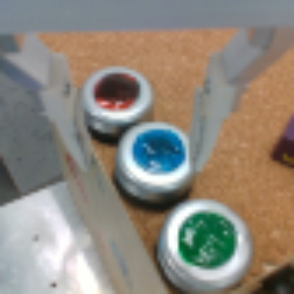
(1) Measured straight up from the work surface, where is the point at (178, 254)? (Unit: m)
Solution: About 0.035m.
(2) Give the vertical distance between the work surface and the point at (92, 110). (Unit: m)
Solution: About 0.034m.
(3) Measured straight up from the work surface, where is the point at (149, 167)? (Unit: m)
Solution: About 0.040m.
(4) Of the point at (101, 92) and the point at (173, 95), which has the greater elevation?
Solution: The point at (101, 92).
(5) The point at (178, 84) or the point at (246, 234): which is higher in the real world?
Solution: The point at (246, 234).
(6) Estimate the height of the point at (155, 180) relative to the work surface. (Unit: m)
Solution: About 0.037m.
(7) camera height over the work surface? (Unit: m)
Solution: About 0.287m.
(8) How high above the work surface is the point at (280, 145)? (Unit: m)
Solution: About 0.022m.
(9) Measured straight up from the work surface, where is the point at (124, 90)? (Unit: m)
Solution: About 0.040m.
